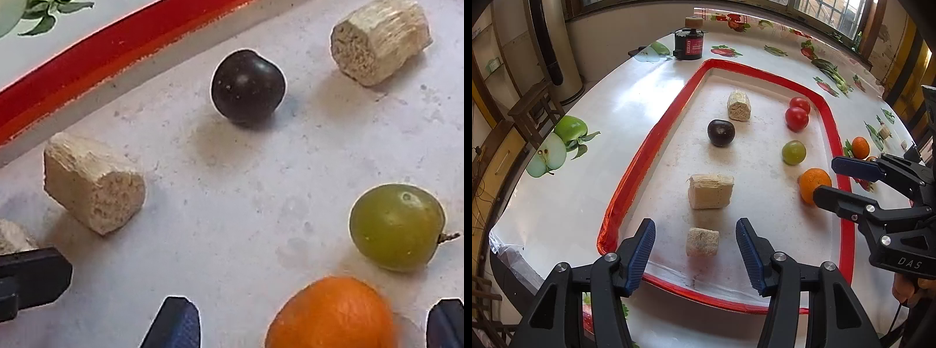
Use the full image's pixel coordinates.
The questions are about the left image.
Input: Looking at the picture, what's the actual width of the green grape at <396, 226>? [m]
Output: 0.027 m
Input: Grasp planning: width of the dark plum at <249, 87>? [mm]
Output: 27 mm
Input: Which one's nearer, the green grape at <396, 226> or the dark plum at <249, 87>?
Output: the green grape
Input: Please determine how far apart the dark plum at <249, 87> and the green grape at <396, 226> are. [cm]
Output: 7.7 cm
